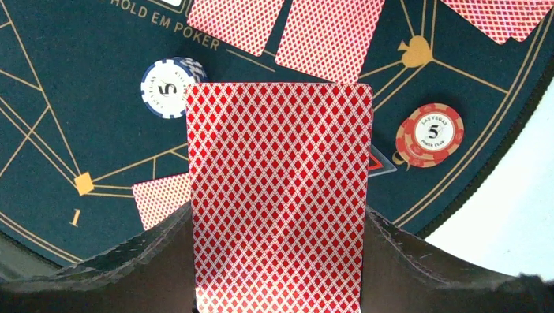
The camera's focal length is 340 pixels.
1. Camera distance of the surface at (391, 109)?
The depth is 25.3 centimeters.
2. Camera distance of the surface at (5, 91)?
The depth is 28.8 centimeters.
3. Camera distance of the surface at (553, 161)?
The depth is 24.7 centimeters.
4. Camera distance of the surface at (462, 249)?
The depth is 26.3 centimeters.
